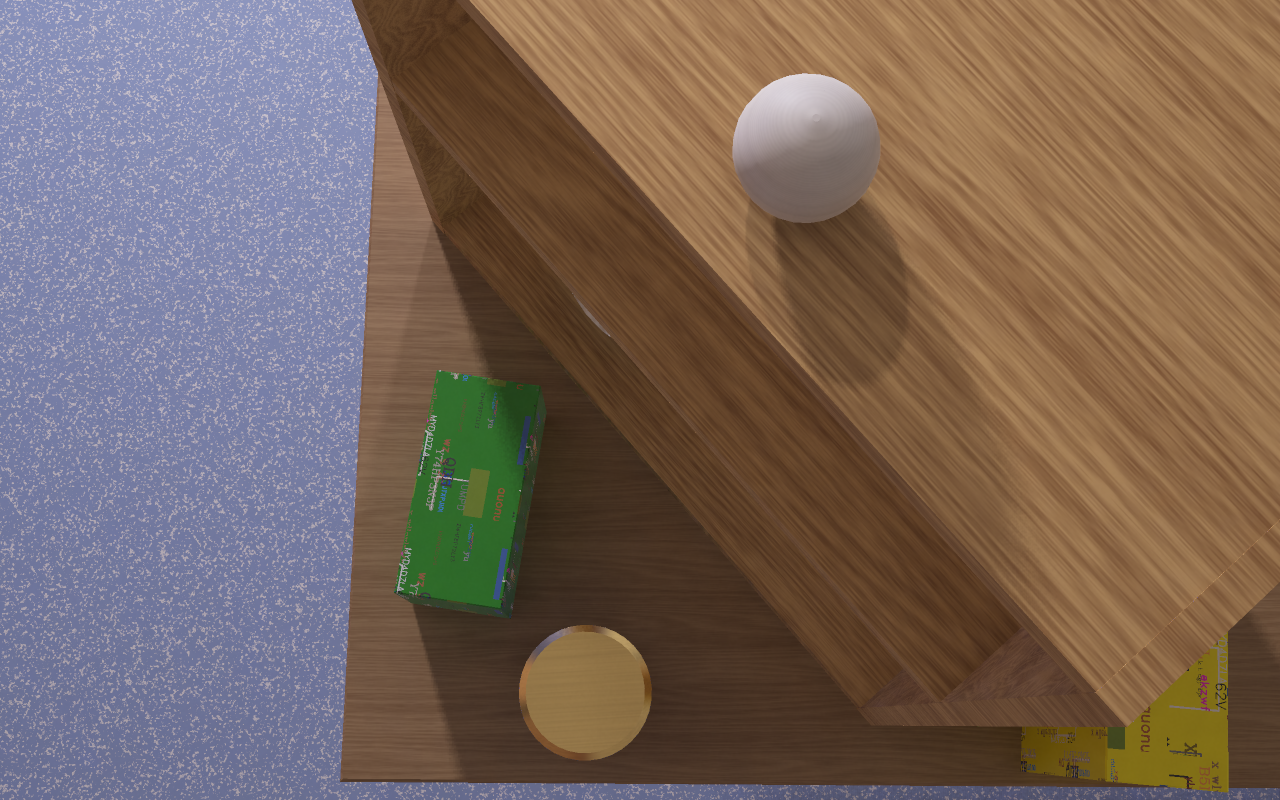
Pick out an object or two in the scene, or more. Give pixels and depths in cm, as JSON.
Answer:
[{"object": "box", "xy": [472, 495], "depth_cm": 83.5}]

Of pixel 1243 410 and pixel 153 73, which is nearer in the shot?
pixel 1243 410

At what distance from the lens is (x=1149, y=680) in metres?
0.443

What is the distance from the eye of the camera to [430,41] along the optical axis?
0.719 metres

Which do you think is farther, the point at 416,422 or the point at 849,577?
the point at 416,422

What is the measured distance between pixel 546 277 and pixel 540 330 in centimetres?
3.7

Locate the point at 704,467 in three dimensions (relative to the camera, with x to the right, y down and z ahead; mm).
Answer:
(42, 43, 903)

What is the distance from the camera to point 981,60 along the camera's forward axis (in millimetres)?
491

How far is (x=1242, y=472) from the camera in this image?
45.9 cm

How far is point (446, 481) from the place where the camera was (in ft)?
2.744

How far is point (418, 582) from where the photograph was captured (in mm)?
823

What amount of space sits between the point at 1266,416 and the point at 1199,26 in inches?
5.56

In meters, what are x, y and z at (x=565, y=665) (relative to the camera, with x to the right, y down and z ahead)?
(-0.041, 0.148, 0.779)

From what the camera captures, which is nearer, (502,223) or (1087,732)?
(1087,732)

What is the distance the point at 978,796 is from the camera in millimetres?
1480

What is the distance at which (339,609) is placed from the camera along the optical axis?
4.964ft

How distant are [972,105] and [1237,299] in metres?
0.111

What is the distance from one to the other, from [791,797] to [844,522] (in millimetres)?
881
